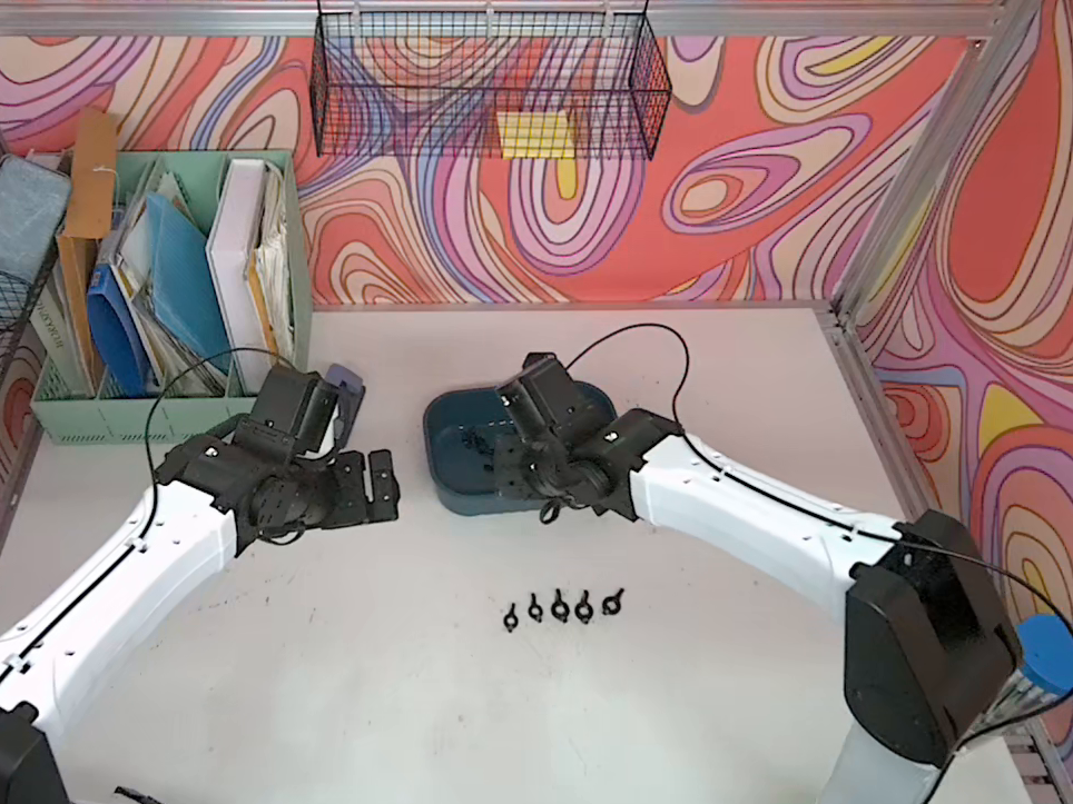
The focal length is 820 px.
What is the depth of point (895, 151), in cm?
107.8
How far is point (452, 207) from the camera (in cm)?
114.1
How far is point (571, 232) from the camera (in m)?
1.172
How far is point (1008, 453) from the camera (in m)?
0.937
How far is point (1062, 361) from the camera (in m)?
0.847
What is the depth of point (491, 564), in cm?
97.1
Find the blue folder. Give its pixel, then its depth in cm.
(189, 311), 97.9 cm
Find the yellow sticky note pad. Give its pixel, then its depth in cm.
(527, 140), 84.4 cm
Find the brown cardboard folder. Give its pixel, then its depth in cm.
(91, 187), 89.9 cm
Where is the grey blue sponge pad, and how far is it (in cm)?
(28, 201), 82.2 cm
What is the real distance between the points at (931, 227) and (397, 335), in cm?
73.9
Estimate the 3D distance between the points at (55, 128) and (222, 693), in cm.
71.5
